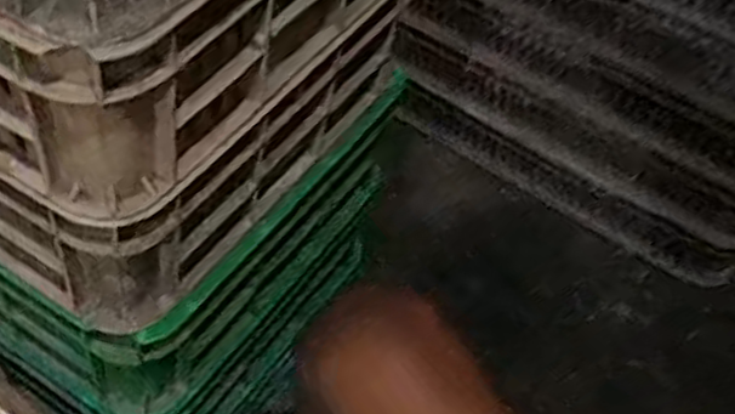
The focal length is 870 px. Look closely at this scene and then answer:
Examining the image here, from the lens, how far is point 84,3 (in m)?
0.439

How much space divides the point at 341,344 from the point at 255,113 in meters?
0.172

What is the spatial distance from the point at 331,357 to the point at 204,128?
0.563ft

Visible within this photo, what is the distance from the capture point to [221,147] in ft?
1.953

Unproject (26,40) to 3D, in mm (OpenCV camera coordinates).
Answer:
(-175, -86, 434)

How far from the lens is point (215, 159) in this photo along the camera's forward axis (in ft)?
1.958

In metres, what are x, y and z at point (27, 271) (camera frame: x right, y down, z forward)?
(-0.261, 0.048, 0.638)

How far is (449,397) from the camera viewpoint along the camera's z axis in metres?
0.549

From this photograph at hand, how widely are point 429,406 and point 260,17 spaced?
26.6 cm

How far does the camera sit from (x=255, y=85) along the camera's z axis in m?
0.594

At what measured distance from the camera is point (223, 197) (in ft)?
2.097

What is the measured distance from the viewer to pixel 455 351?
0.556 m

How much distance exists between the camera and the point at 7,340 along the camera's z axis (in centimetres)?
74.7

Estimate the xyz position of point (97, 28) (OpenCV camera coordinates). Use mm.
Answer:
(-138, -92, 440)

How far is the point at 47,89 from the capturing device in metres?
0.460
